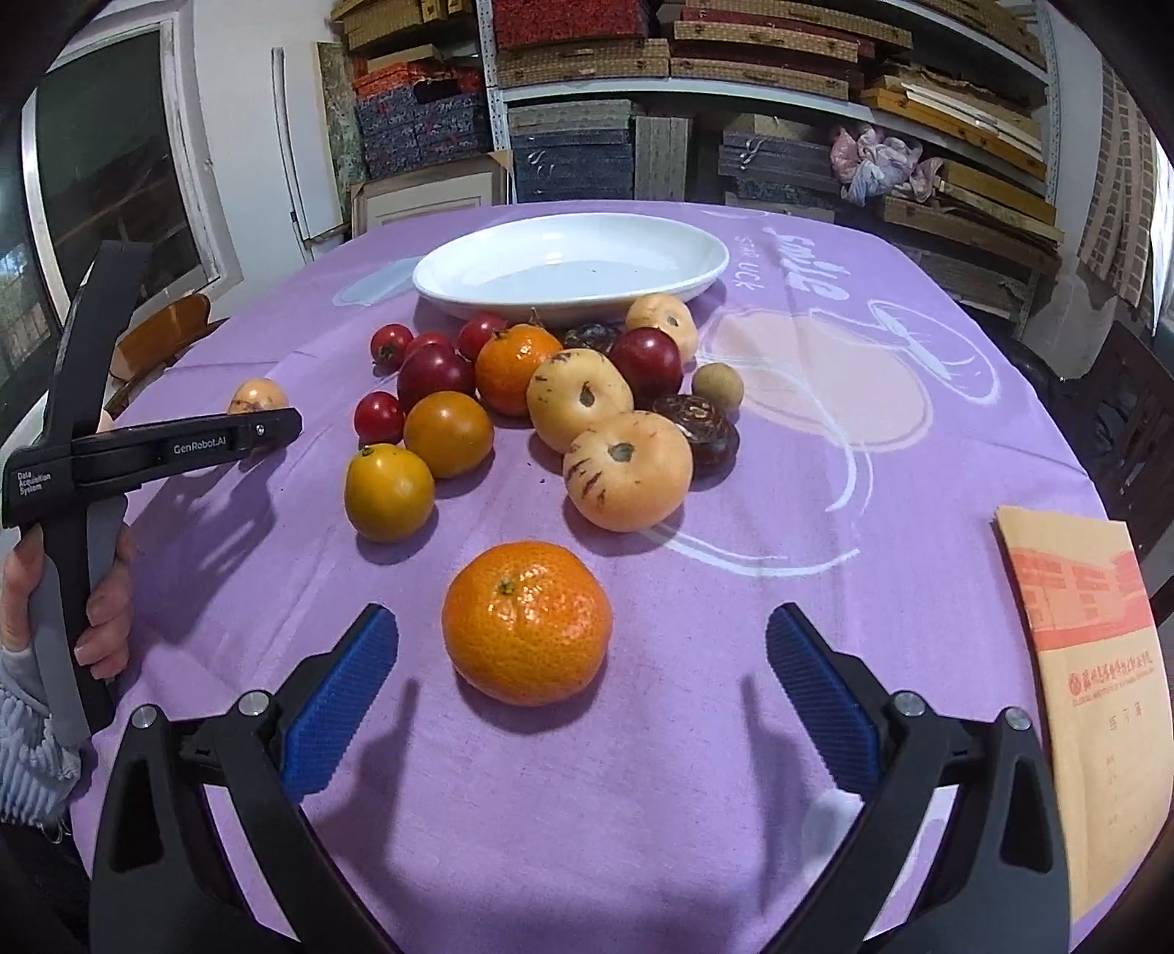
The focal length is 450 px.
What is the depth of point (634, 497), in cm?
15.2
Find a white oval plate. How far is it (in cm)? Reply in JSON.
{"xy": [577, 266], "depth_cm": 37.1}
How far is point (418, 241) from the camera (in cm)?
56.2
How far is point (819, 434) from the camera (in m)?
0.205
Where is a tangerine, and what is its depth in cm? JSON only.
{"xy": [527, 614], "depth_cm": 10.7}
